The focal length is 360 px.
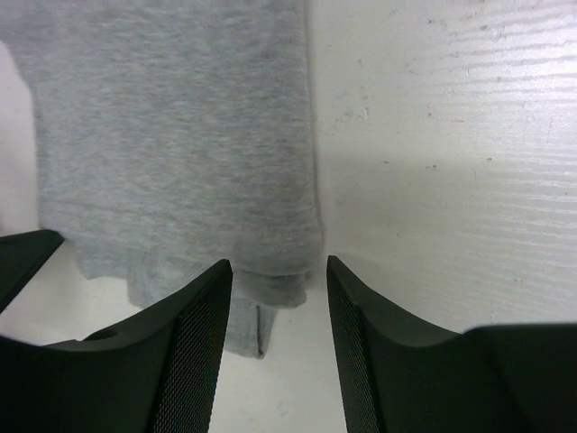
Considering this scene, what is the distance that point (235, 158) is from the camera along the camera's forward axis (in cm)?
16.8

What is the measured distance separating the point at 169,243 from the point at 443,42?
0.160 m

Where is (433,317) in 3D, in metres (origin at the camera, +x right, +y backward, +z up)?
(0.061, -0.150, -0.041)

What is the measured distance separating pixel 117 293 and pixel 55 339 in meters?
0.104

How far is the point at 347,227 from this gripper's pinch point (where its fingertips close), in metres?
0.036

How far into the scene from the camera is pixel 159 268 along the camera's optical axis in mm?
204

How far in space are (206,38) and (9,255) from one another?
0.180 metres

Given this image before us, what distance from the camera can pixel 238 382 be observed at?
208 millimetres

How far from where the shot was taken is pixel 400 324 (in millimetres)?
79

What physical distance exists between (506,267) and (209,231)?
0.133 m

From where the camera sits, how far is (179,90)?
17.5 cm

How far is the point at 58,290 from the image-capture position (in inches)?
10.86

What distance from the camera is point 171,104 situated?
0.179 metres

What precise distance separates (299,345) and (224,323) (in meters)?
0.064

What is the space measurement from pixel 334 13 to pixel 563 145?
99mm

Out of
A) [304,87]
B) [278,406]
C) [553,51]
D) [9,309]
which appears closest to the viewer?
[553,51]

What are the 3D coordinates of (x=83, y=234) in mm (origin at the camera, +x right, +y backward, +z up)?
(-132, -224, -9)

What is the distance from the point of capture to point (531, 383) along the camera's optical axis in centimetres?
3.0

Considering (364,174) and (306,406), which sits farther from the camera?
(306,406)

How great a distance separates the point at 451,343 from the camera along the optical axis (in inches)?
1.59

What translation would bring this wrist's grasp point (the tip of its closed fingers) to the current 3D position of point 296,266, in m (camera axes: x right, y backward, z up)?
(0.008, -0.017, -0.003)

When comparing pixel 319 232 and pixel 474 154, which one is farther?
pixel 319 232

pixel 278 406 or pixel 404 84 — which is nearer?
pixel 404 84

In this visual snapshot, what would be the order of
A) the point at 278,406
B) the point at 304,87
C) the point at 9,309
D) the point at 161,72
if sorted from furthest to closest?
1. the point at 9,309
2. the point at 278,406
3. the point at 161,72
4. the point at 304,87

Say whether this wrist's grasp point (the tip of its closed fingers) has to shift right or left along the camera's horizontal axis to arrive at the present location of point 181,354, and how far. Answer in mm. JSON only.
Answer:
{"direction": "left", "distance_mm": 21}

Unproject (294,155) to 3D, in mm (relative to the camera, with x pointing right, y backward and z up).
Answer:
(2, -157, 28)

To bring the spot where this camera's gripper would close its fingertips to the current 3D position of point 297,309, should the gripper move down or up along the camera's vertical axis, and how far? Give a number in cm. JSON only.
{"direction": "down", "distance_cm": 2.6}
